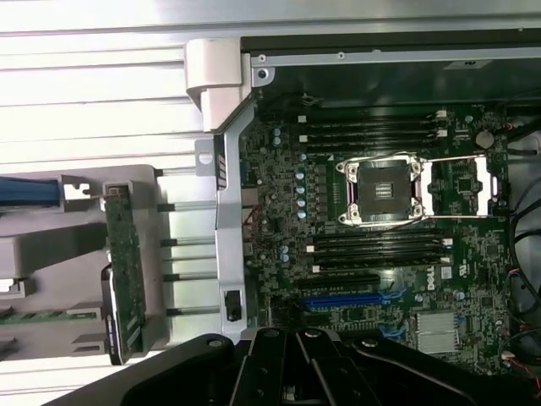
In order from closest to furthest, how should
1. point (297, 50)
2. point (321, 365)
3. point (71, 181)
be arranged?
point (321, 365) < point (297, 50) < point (71, 181)

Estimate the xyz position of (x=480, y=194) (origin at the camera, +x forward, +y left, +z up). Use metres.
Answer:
(0.319, -0.204, 0.012)

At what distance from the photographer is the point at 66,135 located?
1.218 ft

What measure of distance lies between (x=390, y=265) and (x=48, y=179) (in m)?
0.361

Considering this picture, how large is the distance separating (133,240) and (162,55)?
207 millimetres

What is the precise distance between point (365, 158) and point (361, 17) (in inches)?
6.37

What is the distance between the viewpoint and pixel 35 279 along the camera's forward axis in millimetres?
368

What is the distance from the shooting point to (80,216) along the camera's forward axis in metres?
0.368

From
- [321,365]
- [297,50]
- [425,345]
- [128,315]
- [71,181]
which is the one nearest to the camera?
[321,365]

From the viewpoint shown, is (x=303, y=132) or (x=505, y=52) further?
(x=303, y=132)

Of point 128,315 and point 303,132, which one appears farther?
point 303,132

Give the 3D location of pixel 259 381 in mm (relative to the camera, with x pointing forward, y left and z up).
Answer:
(79, 2, -42)

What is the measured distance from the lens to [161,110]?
372 mm

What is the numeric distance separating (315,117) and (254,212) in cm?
12.1

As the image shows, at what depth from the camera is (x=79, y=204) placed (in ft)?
1.159

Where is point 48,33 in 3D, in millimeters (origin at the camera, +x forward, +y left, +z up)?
(368, 247, 194)

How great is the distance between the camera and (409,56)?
211 millimetres

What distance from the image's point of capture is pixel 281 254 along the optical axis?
359mm

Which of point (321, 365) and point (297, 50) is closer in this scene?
point (321, 365)

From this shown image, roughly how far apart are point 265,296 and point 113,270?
0.157 metres

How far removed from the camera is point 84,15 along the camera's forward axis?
1.199 feet

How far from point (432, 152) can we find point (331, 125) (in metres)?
0.115

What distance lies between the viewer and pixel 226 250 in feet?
0.687
